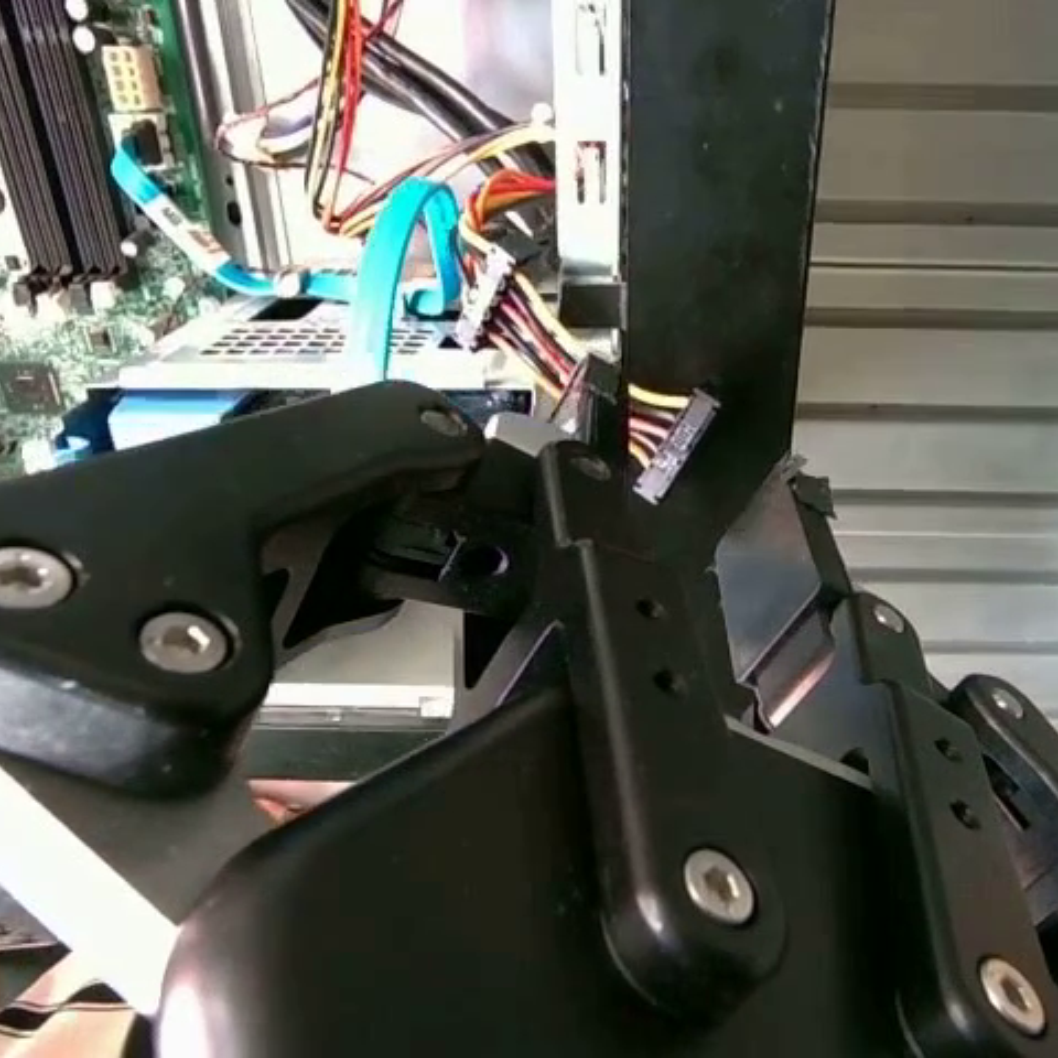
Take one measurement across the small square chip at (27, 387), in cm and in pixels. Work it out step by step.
Real size ≈ 2.4 cm
Edge pixels: (1, 387), (58, 387)
Apparent size = 58 - 1 = 57 px
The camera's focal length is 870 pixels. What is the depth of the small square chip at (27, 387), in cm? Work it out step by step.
Distance from the camera = focal length * real size / apparent size = 870 * 2.4 / 57 = 36.6 cm
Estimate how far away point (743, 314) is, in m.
0.174
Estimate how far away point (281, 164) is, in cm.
31.1
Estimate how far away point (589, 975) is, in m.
0.061
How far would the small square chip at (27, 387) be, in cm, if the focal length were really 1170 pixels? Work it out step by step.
Distance from the camera = focal length * real size / apparent size = 1170 * 2.4 / 57 = 49.3 cm
